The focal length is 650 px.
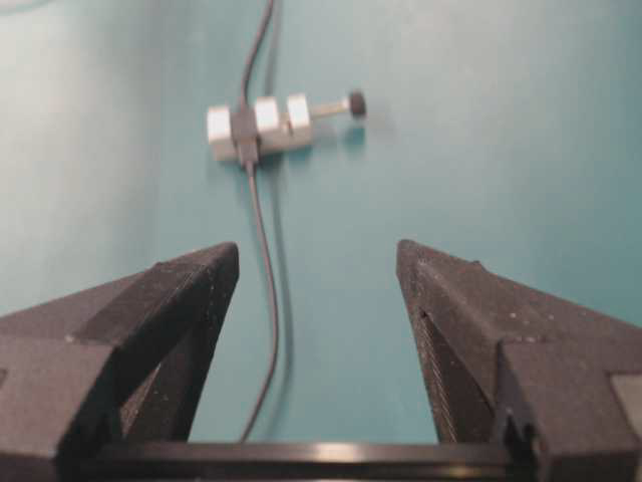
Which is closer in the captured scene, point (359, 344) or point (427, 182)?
point (359, 344)

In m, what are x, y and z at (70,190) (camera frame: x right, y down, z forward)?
(-0.160, -0.039, 0.423)

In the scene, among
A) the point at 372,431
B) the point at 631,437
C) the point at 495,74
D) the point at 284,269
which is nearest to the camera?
the point at 631,437

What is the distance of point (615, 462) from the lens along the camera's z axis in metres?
0.076

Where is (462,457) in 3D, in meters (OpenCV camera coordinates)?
(0.017, 0.025, 0.077)

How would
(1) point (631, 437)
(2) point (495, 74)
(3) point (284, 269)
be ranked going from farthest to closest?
(2) point (495, 74), (3) point (284, 269), (1) point (631, 437)

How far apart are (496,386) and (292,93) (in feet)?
1.299

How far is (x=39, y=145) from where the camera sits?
1.491ft

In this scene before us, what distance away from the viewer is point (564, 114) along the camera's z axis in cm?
41.7

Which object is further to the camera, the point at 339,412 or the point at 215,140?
the point at 215,140

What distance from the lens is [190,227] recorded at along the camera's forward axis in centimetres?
39.1

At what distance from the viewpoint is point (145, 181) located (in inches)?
16.61

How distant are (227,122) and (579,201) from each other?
21.7cm

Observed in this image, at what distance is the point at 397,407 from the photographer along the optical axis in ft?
0.974

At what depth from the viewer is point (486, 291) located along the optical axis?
11.0 centimetres

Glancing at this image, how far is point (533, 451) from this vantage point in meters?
0.078

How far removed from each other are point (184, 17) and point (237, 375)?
0.333 m

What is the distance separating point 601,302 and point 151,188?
0.893 ft

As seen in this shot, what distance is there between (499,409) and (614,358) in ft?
0.053

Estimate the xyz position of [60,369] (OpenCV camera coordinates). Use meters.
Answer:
(-0.032, 0.015, 0.081)

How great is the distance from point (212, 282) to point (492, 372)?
0.212ft

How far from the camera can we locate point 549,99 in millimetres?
427

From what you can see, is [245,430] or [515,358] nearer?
[515,358]
